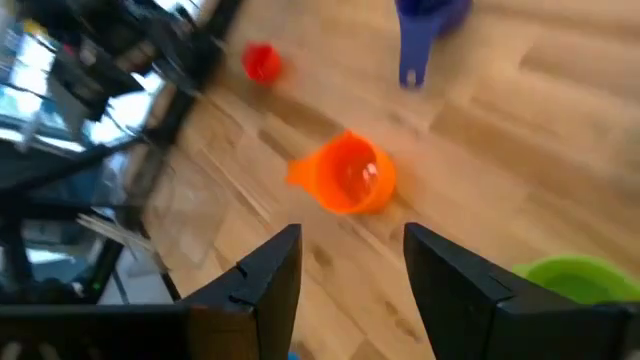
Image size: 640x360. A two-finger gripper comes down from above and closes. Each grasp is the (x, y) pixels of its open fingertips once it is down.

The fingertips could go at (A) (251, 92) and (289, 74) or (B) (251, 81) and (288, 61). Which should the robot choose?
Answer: B

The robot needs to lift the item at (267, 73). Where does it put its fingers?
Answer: [[250, 81], [288, 49]]

